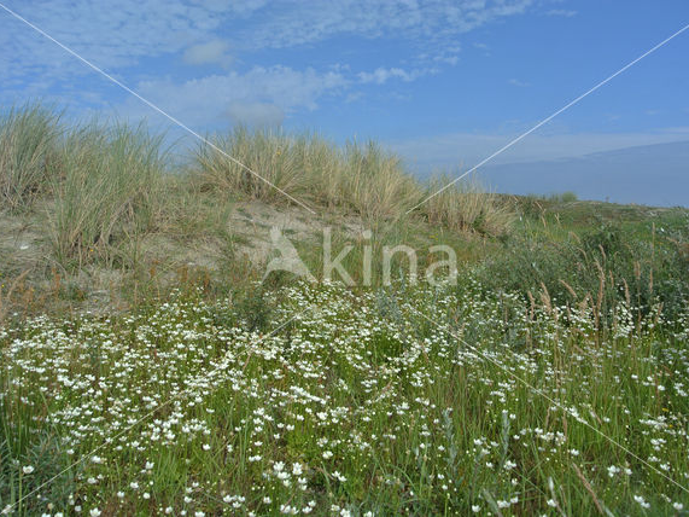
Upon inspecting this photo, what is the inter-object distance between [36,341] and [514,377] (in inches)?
158

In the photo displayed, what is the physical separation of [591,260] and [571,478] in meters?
4.25

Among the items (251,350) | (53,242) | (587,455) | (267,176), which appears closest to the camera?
(587,455)

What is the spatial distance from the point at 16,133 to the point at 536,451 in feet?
29.4

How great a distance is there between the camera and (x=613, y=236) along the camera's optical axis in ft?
22.2

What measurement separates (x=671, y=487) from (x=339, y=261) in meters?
5.58

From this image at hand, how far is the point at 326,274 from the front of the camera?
736cm

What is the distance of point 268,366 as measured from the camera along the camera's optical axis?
429cm

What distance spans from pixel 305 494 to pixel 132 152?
23.0 feet

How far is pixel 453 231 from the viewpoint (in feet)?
38.0

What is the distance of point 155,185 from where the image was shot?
818cm

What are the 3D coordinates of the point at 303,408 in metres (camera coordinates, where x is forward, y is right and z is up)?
(3.60, -0.28, -1.03)

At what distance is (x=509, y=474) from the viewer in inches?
107

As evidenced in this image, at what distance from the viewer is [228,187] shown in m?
10.2

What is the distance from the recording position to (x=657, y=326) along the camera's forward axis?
5.14 meters

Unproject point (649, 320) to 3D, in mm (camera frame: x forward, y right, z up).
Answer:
(5214, 3092, -629)

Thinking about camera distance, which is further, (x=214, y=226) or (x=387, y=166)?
(x=387, y=166)

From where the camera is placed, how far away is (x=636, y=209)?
55.1 feet

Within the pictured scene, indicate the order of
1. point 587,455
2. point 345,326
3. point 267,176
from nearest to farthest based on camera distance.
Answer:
point 587,455 → point 345,326 → point 267,176

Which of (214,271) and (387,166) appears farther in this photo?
(387,166)

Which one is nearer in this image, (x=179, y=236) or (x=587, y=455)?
(x=587, y=455)

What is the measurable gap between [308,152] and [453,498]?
10140 mm

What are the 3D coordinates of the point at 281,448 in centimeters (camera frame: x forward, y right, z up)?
(315, -37, -114)
